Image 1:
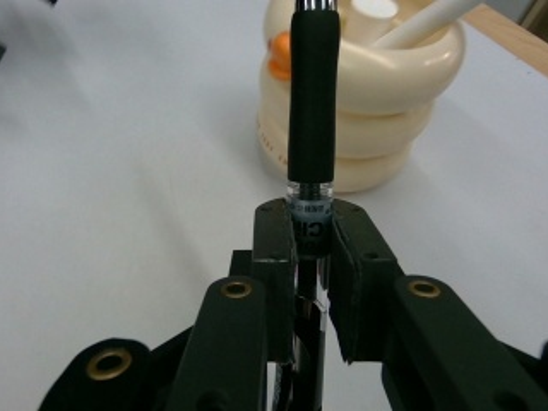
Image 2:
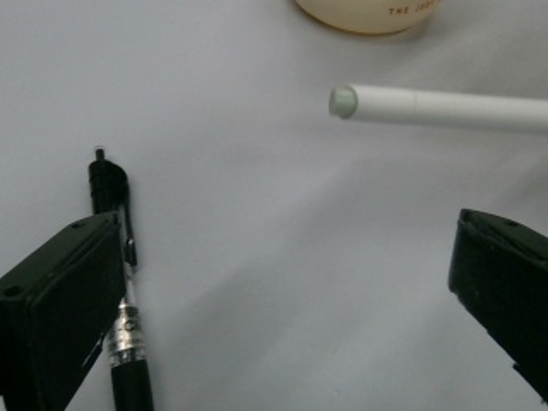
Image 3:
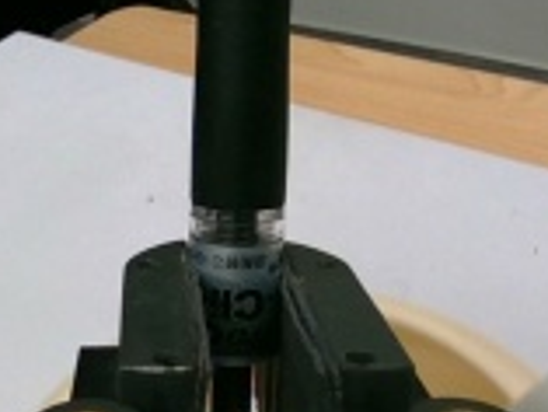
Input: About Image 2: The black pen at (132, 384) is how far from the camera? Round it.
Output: ~5 in
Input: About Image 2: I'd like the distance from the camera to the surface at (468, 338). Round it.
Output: ~6 in
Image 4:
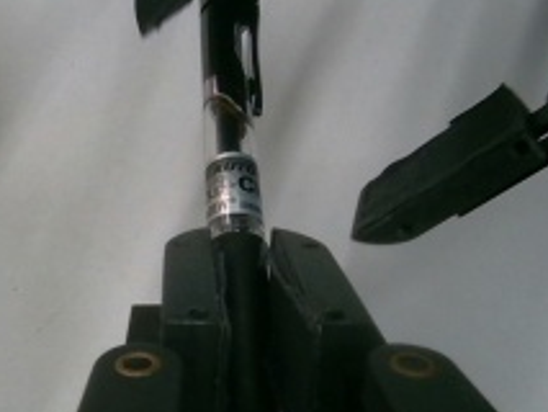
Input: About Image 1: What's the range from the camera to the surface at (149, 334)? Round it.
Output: ~7 in
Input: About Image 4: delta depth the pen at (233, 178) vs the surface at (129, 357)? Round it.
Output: ~1 in
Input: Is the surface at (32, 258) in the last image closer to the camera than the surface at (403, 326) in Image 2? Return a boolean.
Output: false
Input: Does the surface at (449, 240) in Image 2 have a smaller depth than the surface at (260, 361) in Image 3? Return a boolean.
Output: false
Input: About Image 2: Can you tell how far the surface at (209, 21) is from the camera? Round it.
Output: ~9 in
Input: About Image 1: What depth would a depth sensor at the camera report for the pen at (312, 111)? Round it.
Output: ~3 in
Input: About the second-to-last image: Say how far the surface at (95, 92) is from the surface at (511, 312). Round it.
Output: ~10 in
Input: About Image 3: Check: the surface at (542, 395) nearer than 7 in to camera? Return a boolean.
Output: true
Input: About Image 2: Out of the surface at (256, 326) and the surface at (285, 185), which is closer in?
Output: the surface at (256, 326)
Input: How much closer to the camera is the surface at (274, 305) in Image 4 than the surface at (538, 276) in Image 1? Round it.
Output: 5 in
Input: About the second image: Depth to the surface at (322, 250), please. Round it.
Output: ~6 in
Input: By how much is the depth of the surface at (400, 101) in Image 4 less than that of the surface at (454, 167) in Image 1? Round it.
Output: 2 in
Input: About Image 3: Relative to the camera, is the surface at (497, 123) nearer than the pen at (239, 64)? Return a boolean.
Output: false
